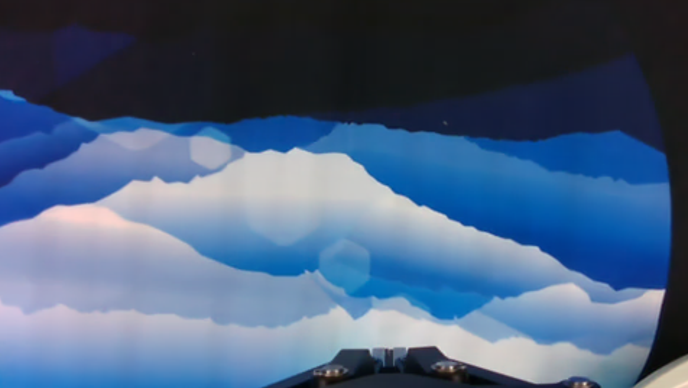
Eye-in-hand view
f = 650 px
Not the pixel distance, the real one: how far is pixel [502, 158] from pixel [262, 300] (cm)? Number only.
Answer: 13.3
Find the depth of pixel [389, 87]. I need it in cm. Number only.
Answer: 30.1
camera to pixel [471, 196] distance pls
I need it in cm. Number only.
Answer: 30.7
